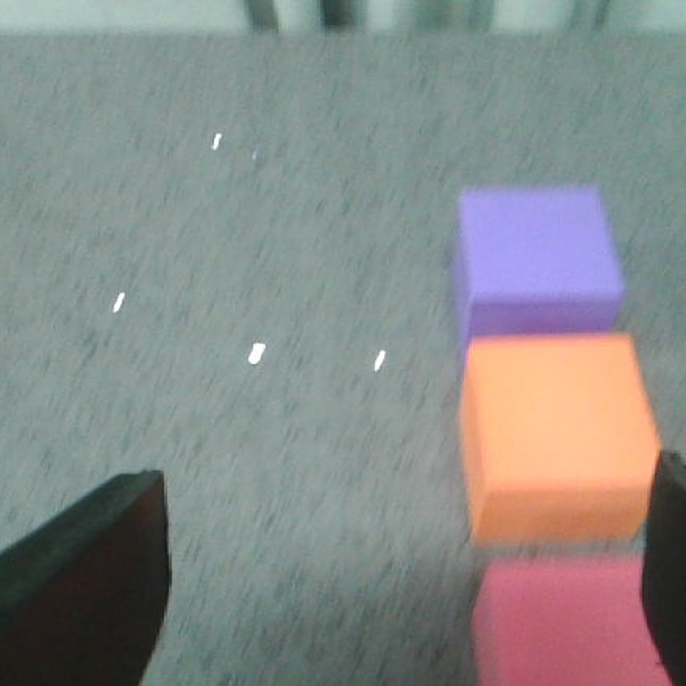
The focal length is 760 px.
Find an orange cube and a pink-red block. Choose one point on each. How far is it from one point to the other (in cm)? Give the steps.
Orange cube: at (560, 433), depth ≈ 26.6 cm
Pink-red block: at (574, 678), depth ≈ 22.3 cm
Difference across the image ≈ 6.5 cm
Depth difference = 26.6 - 22.3 = 4.3 cm
Straight-line distance = √(difference across the image² + depth difference²) = √(6.5² + 4.3²) = 7.8 cm
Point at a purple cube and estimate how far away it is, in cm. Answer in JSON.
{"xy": [535, 261], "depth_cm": 31.0}
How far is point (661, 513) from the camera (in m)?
0.10
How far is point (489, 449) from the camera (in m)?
0.26
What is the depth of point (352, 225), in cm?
40.1
